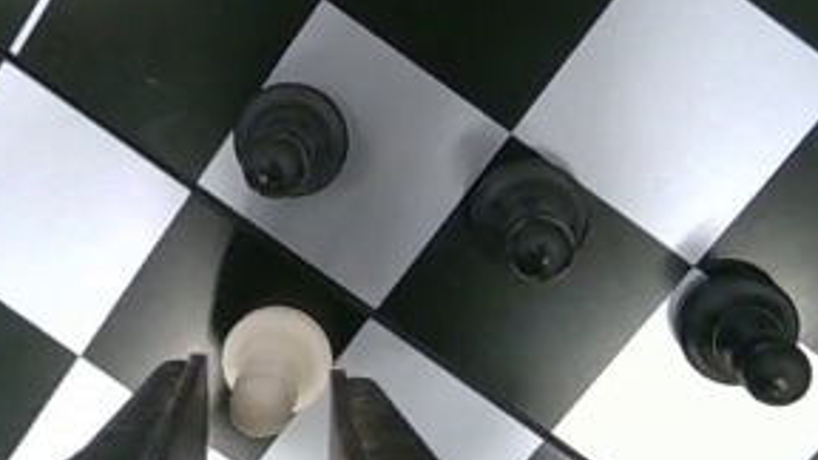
Suppose two grippers wait at opposite side edges of the image. Which one, right or left, has the longer reach to the white pawn seen at (274, 356)?
Right.
Where would you grab the white pawn seen at (274, 356), its right or left side, to pull it in toward the middle of the image?
Right.
If a horizontal line sweeps up the photo from its bottom edge, which would it touch first, the small black pawn seen at (293, 129) or the white pawn seen at (274, 356)?
The white pawn.
